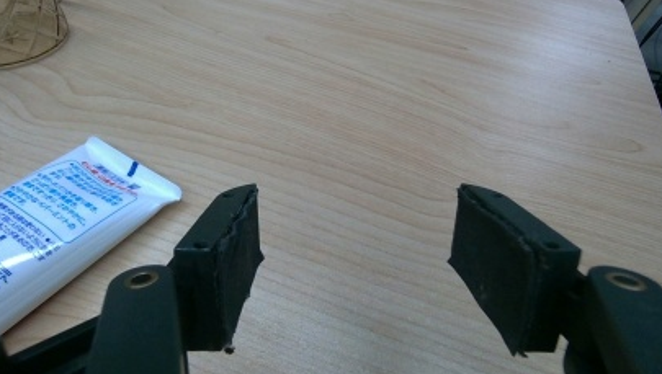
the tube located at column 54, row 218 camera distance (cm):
13.2
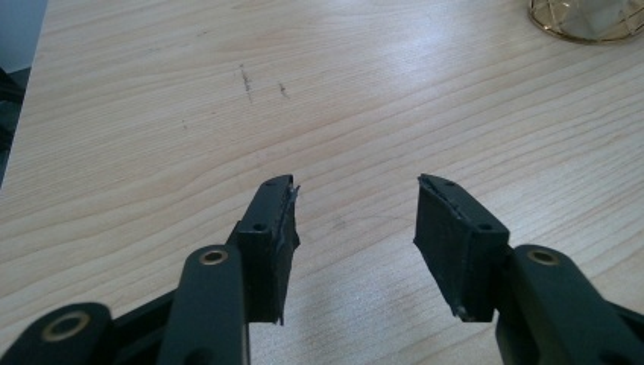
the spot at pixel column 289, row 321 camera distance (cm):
13.0
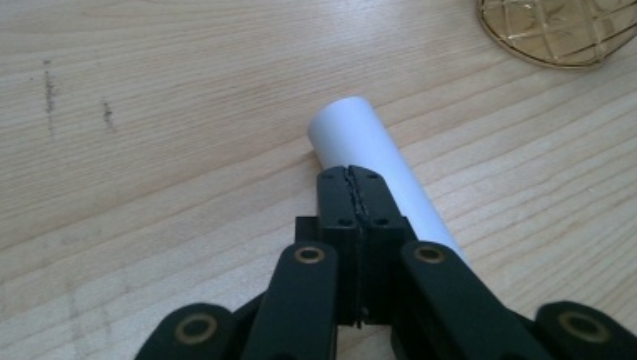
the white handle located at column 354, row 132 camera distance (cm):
10.8
